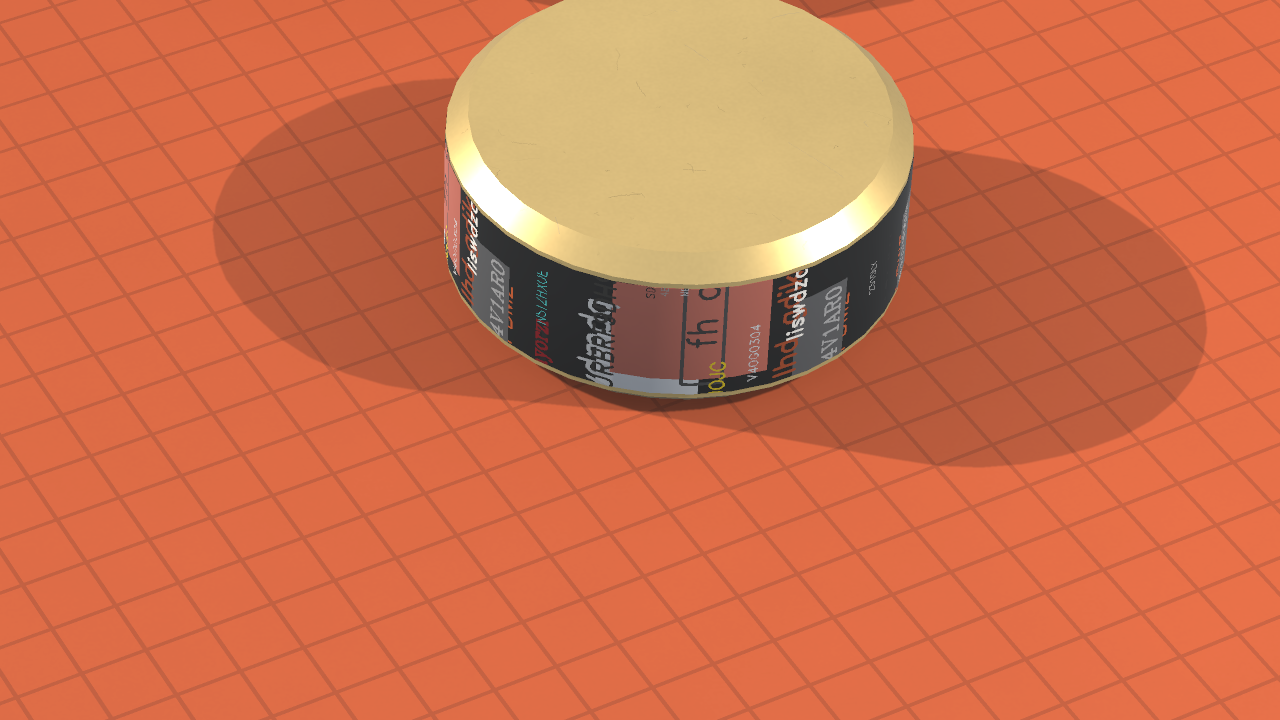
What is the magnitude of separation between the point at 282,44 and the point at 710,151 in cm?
11.3

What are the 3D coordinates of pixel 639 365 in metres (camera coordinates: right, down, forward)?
(0.000, 0.001, 0.881)

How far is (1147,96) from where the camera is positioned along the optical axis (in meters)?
0.959

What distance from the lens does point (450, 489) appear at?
34.32 inches

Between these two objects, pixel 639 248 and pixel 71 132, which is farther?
pixel 71 132

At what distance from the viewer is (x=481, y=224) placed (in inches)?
34.74

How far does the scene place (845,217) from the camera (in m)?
0.877

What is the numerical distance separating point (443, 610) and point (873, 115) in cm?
12.5

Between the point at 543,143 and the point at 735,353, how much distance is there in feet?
0.169

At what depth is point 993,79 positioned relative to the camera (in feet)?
3.155

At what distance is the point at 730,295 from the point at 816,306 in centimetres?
1.9

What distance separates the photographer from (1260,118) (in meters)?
0.956

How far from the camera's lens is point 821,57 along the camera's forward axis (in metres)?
0.909

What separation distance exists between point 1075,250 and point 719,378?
83mm

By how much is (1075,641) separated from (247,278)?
0.171 m

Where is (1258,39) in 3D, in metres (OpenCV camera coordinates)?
(0.121, -0.063, 0.974)

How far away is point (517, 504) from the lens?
0.869 metres

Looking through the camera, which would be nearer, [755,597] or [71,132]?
[755,597]

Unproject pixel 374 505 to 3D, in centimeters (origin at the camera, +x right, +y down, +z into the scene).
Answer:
(-4.6, 2.5, 86.8)

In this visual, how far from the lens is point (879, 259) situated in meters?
0.890
